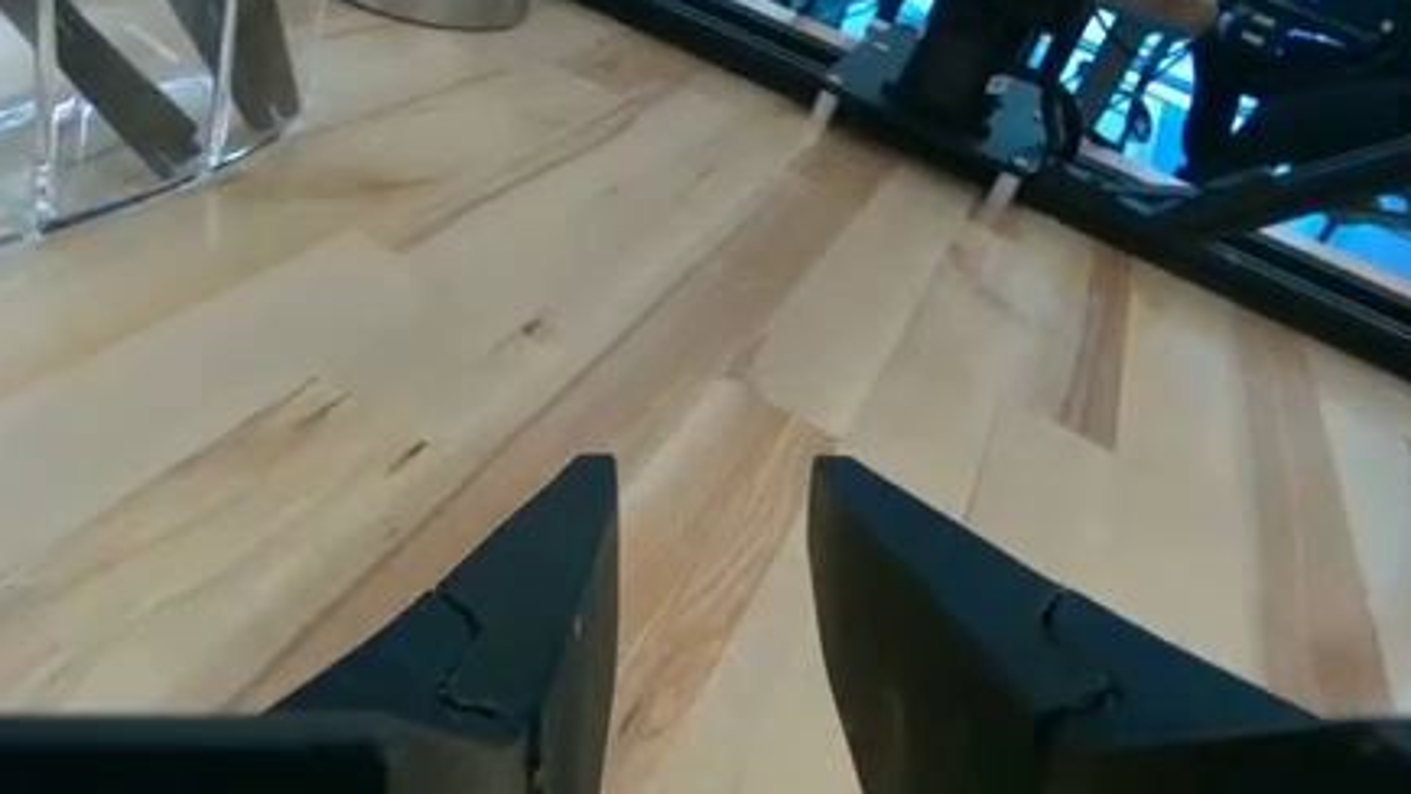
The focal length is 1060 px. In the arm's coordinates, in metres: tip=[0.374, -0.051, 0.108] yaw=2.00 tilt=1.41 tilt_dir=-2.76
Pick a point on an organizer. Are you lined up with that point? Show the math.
Organizer: at (4, 102)
Spot straight below the gripper: below the picture
Gap right in the picture ≈ -0.205 m
Gap up in the picture ≈ 0.265 m
Picture right, in the arm's axes = (cos(yaw), sin(yaw)) = (cos(2.00), sin(2.00)) = (-0.416, 0.909)
Picture up, in the arm's axes = (-sin(yaw), cos(yaw)) = (-0.909, -0.416)
Move = gap right × picture right + gap up × picture up = -0.205 × (-0.416, 0.909) + 0.265 × (-0.909, -0.416) = (-0.156, -0.297) m
Target = tip + move = (0.374, -0.051) + (-0.156, -0.297) = (0.218, -0.348) m
Distance to move = √((-0.156)² + (-0.297)²) = 0.335 m
Lined up (within 0.02 m)? 0.335 ≥ 0.02, so no
